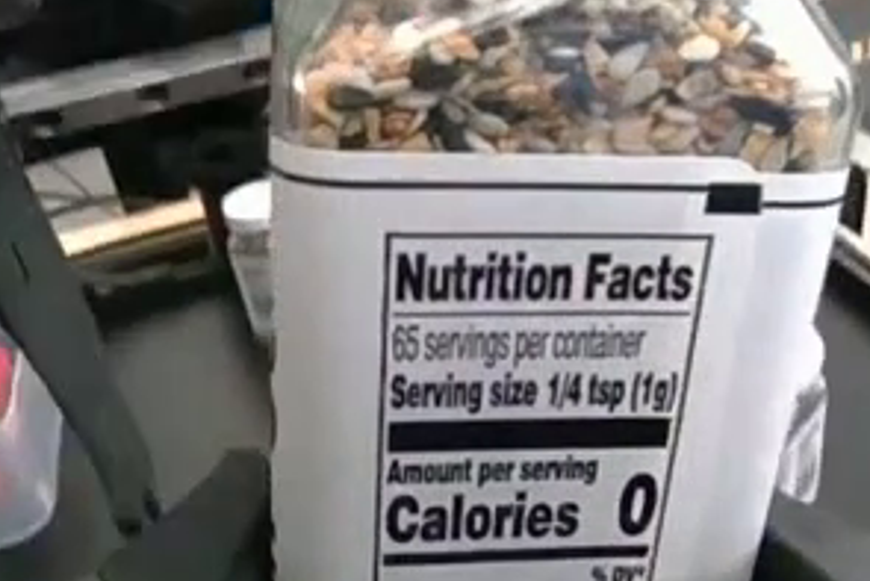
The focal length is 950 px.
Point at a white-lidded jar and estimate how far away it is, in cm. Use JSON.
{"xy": [564, 101], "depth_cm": 6.7}
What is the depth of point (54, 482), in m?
0.598
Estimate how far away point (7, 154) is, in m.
0.149
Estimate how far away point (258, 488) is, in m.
0.096
